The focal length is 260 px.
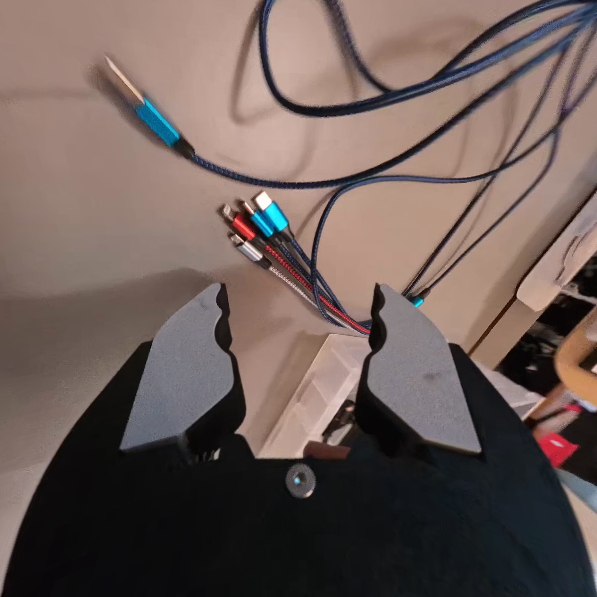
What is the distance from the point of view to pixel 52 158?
0.098 metres

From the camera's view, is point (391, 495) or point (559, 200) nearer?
point (391, 495)

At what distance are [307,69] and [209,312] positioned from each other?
0.120m

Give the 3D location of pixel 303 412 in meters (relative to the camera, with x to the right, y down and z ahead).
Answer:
(0.004, 0.091, 0.206)

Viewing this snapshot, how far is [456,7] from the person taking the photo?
0.446 ft

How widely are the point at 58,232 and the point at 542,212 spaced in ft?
1.363

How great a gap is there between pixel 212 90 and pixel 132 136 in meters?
0.038

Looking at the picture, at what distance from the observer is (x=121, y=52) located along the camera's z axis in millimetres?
93

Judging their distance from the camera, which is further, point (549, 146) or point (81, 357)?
point (549, 146)

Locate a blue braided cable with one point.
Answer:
(325, 184)

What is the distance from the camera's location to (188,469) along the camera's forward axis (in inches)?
2.05

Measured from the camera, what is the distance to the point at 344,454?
12.7 centimetres

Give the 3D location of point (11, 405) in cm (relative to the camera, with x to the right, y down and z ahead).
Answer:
(-15.0, 5.6, 13.6)

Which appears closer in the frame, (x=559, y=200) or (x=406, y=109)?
(x=406, y=109)

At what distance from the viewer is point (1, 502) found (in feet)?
0.535

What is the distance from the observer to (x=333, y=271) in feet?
0.624

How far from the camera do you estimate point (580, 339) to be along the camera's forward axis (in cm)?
28.1

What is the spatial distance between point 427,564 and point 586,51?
335mm
